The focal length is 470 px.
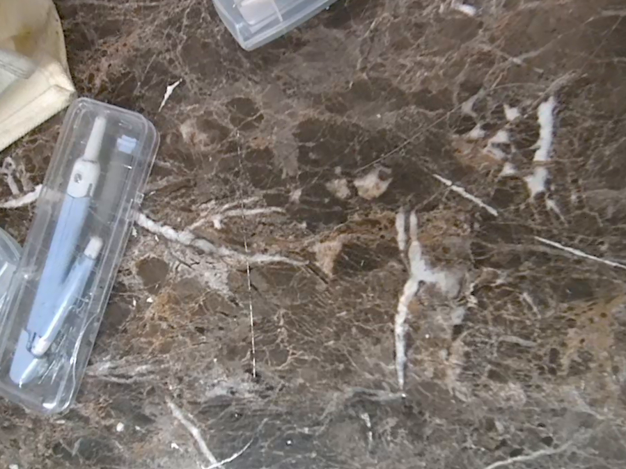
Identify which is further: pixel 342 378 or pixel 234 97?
pixel 234 97

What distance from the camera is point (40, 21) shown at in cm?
22.6

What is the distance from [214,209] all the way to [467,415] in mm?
139

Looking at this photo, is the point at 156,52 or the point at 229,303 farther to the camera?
the point at 156,52

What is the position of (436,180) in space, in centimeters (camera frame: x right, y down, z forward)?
(5.3, -2.1, 21.0)

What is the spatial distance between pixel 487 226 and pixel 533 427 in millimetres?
77

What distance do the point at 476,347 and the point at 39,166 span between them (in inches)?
9.04

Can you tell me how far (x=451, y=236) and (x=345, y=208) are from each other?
1.83 inches

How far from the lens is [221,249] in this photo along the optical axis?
0.218 meters

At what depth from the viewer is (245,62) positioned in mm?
231

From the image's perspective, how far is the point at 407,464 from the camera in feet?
0.638

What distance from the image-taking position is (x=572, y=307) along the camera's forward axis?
196mm

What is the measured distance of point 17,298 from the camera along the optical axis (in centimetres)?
21.4

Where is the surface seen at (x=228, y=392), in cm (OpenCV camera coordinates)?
(-3.9, 6.7, 20.8)

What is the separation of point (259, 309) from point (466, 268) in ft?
0.300

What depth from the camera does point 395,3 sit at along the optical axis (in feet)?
0.737

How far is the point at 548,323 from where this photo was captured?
0.643 feet

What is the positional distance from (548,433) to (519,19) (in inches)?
6.36

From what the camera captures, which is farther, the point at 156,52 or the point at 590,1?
the point at 156,52

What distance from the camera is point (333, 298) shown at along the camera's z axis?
208mm

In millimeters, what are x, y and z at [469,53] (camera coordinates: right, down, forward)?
(67, -73, 217)
